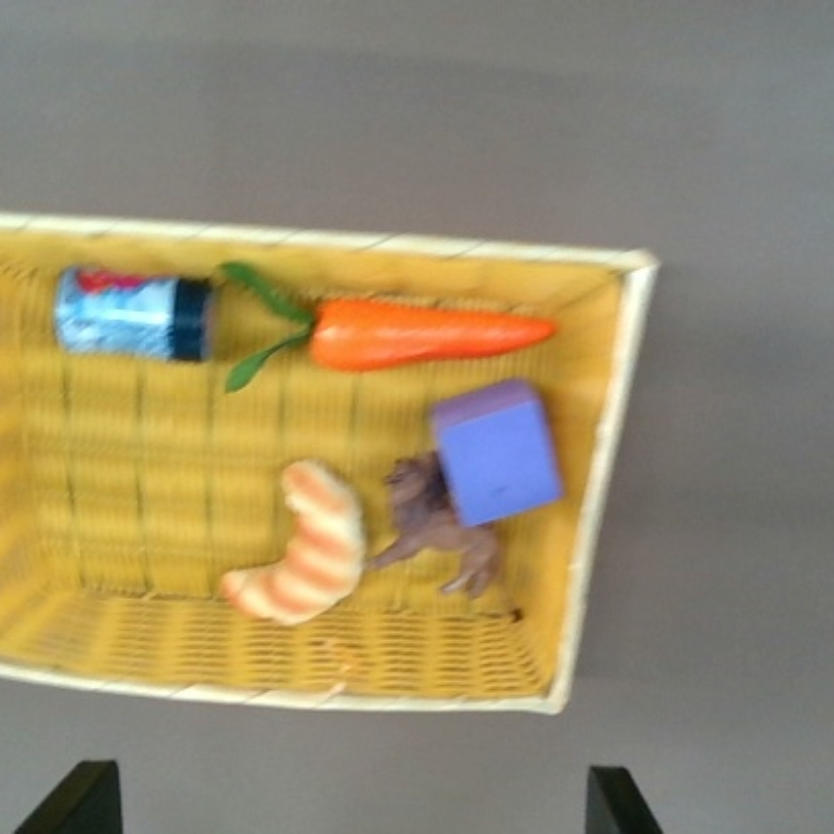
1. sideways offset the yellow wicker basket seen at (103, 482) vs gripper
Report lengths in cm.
I'd say 18.7 centimeters left.
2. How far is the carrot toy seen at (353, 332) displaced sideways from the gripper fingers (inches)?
Best guess: 0.8 inches left.
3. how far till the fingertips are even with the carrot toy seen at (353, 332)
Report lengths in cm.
Approximately 29.6 centimeters.
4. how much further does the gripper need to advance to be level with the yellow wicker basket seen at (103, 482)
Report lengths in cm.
The yellow wicker basket seen at (103, 482): 35.4 centimeters.
